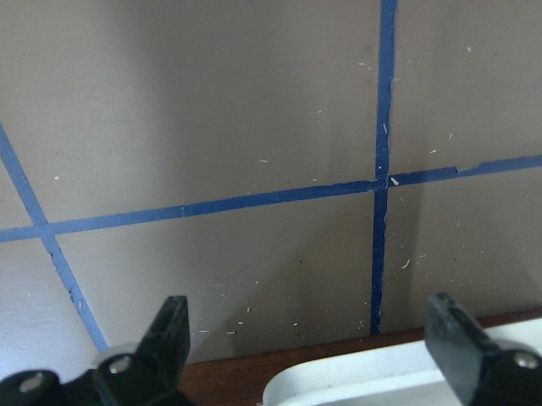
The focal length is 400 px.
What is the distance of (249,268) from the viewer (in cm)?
31.0

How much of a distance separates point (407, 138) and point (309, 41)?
9.2 cm

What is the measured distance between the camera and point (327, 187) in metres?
0.280

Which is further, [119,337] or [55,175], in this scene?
[119,337]

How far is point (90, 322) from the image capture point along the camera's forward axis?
324 millimetres

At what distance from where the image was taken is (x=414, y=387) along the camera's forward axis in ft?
0.672

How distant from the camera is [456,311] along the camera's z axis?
0.410 feet

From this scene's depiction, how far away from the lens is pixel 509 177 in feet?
0.947

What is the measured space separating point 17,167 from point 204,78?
0.440 ft

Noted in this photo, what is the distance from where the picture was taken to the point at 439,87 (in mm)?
250

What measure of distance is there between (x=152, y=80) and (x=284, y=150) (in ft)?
0.301

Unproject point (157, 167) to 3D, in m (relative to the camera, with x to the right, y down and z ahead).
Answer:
(-0.079, -0.023, 0.261)

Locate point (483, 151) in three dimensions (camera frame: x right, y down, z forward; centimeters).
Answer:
(14.3, -3.5, 27.6)

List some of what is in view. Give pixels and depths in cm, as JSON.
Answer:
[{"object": "handle", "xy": [380, 386], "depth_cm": 20.4}]

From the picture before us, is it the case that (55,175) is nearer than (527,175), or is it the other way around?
(55,175)

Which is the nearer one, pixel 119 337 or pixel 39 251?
pixel 39 251

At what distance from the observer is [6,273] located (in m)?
0.293

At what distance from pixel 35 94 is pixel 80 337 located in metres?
0.206
